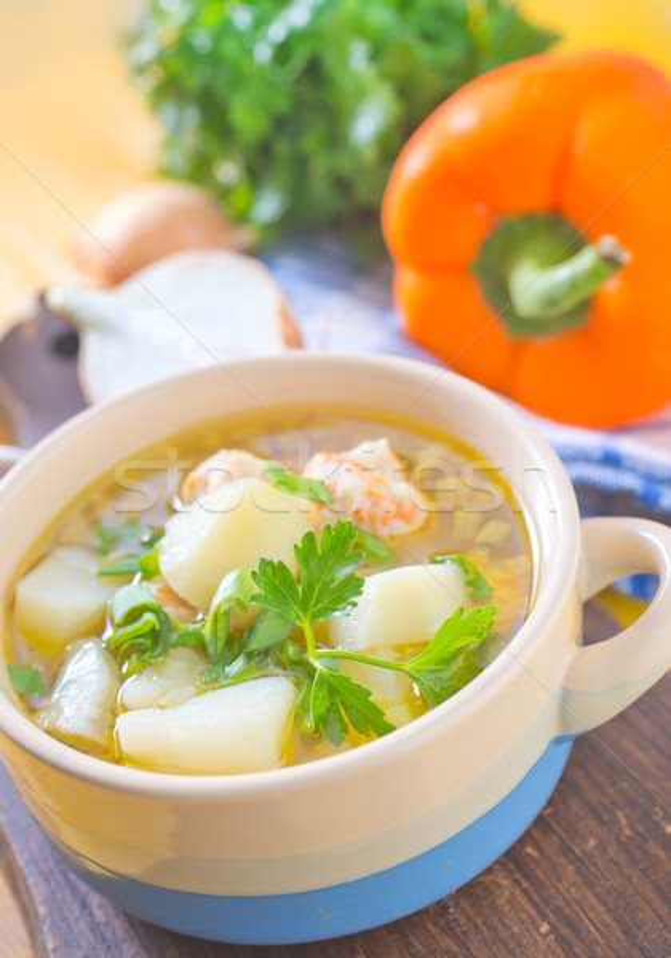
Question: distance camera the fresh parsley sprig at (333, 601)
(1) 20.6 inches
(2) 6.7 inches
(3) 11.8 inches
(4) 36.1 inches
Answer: (3)

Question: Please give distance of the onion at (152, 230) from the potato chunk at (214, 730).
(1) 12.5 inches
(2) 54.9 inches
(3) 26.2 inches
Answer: (1)

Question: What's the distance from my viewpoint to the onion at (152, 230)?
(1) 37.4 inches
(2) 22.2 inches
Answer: (2)

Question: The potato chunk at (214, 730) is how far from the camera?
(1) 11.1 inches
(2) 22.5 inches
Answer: (1)

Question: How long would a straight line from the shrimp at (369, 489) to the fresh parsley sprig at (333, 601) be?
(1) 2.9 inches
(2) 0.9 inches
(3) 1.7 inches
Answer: (3)

